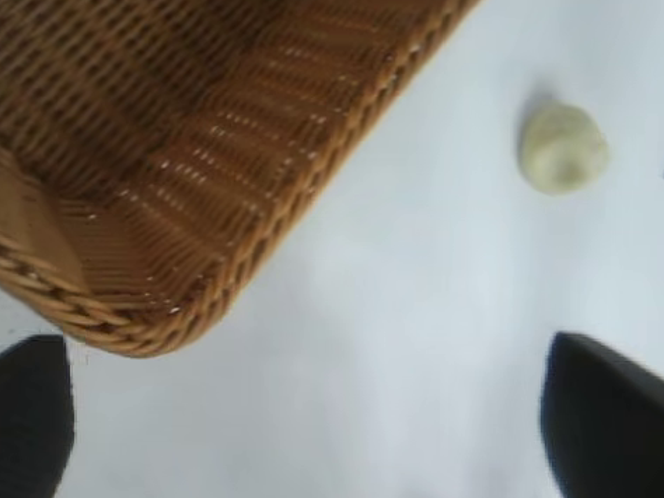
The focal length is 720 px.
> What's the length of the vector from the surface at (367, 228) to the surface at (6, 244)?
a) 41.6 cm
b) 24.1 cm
b)
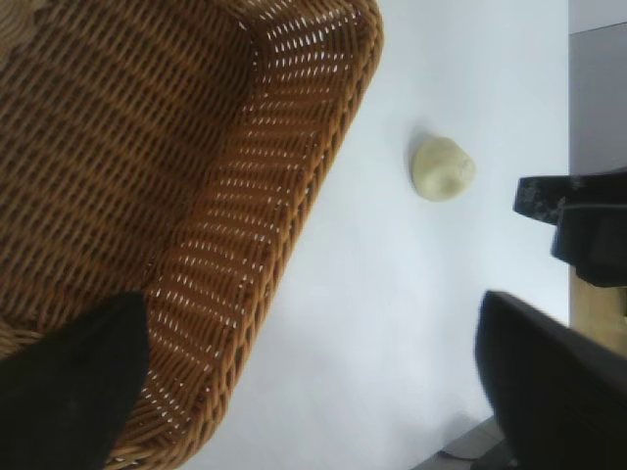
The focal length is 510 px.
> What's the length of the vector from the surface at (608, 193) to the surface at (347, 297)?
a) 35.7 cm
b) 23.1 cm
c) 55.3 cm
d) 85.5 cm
b)
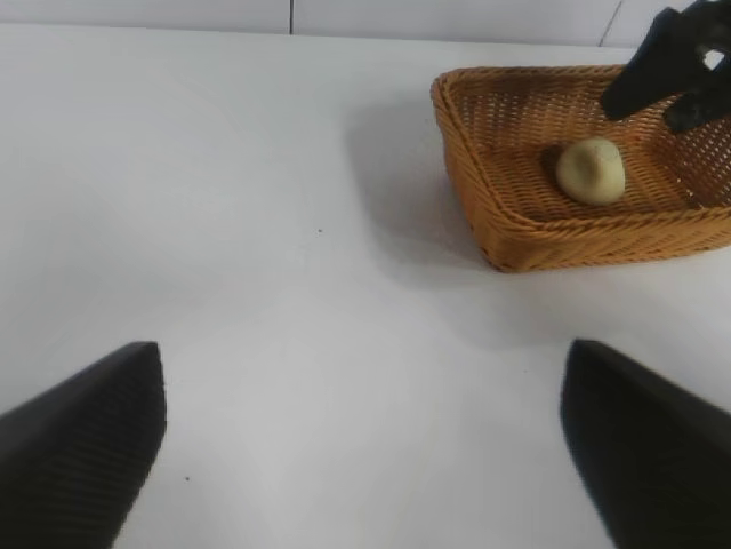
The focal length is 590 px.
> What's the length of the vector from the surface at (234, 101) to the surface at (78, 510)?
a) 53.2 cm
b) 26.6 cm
a)
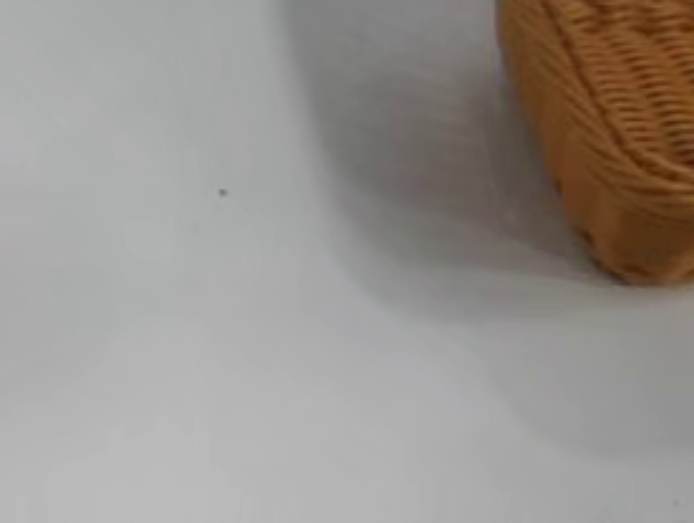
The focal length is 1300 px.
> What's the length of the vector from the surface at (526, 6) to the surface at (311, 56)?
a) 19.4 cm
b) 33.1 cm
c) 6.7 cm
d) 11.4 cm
d)
